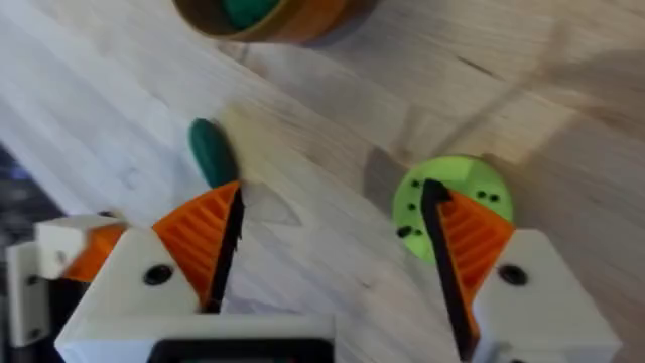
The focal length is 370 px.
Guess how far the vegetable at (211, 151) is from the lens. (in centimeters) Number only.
38.3
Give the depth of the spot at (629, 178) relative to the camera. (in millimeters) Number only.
238
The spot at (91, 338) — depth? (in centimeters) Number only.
11.7
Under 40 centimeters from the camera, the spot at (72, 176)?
no
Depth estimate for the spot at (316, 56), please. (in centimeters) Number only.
33.4
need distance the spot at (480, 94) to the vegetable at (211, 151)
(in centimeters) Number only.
26.1
